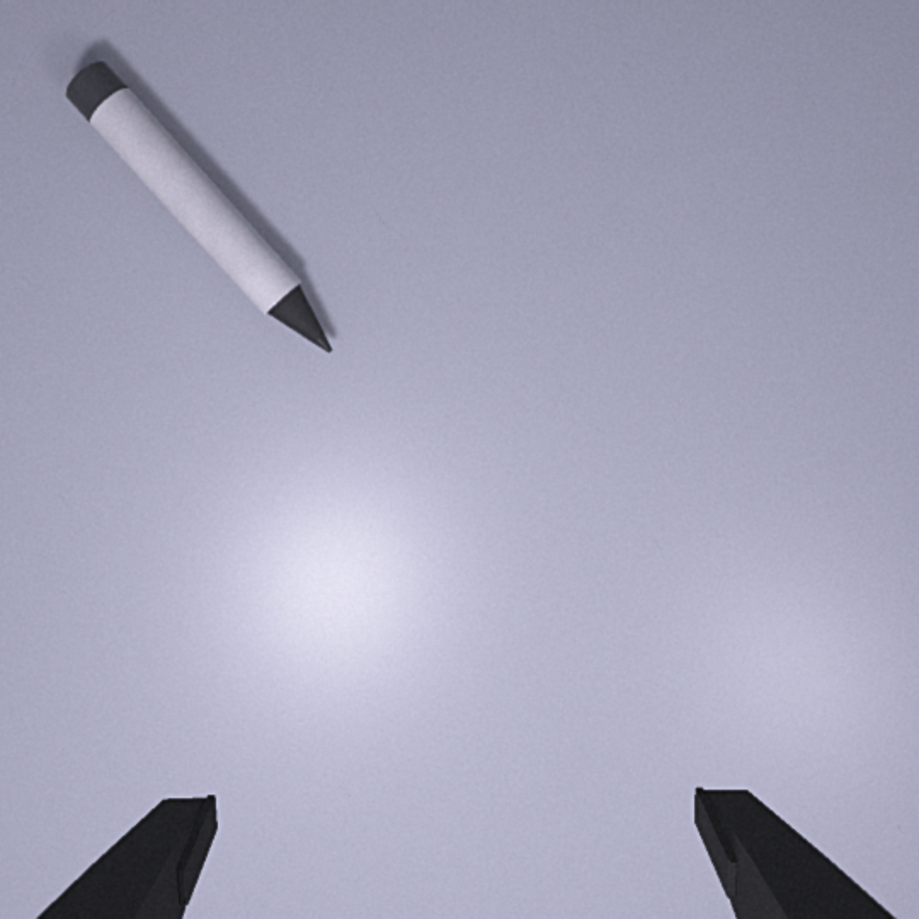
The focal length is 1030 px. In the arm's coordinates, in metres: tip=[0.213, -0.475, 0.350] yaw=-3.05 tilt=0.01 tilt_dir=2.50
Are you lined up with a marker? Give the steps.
Marker: pixel (193, 198)
Going straight down, the gripper lands at: (440, 418)
Gap right in the picture ≈ -0.084 m
Gap up in the picture ≈ 0.083 m
Picture right, in the arm's axes = (cos(yaw), sin(yaw)) = (cos(-3.05), sin(-3.05)) = (-0.996, -0.091)
Picture up, in the arm's axes = (-sin(yaw), cos(yaw)) = (0.091, -0.996)
Move = gap right * picture right + gap up * picture up = -0.084 * (-0.996, -0.091) + 0.083 * (0.091, -0.996) = (0.091, -0.075) m
Target = tip + move = (0.213, -0.475) + (0.091, -0.075) = (0.304, -0.550) m
Distance to move = sqrt(0.091^2 + (-0.075)^2) = 0.118 m
Lined up (within 0.02 m)? 0.118 >= 0.02, so no
